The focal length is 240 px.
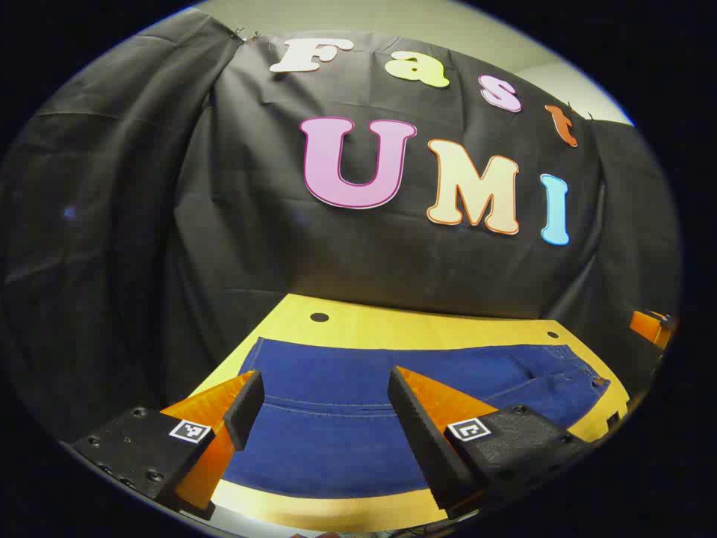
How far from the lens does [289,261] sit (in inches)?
24.39

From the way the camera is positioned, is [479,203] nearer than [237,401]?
No

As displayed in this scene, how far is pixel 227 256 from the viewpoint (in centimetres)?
59.5

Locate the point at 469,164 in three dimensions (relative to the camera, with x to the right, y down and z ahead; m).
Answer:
(0.308, -0.317, 0.538)

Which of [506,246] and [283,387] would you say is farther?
[506,246]

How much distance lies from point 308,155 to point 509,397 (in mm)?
753

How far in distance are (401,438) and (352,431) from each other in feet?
0.235

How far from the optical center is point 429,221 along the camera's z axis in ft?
1.928

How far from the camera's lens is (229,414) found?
0.068 metres

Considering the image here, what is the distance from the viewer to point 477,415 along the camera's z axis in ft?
0.230

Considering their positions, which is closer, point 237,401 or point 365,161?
point 237,401

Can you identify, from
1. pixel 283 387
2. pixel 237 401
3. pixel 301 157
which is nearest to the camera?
pixel 237 401

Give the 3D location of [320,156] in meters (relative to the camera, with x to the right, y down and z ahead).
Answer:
(-0.085, -0.318, 0.528)

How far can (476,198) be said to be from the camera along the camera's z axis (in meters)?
0.563

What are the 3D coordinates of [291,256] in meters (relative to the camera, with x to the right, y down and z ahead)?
(-0.177, -0.038, 0.615)

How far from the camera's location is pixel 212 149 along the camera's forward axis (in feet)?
1.625

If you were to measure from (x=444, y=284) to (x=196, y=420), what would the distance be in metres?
0.657

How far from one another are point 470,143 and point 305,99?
1.518ft

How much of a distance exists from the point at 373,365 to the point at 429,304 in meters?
0.317

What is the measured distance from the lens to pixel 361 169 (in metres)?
0.544

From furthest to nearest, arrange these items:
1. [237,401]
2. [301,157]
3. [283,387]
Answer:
[301,157], [283,387], [237,401]

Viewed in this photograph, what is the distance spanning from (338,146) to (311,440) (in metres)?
0.665

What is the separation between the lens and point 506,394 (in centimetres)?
33.9
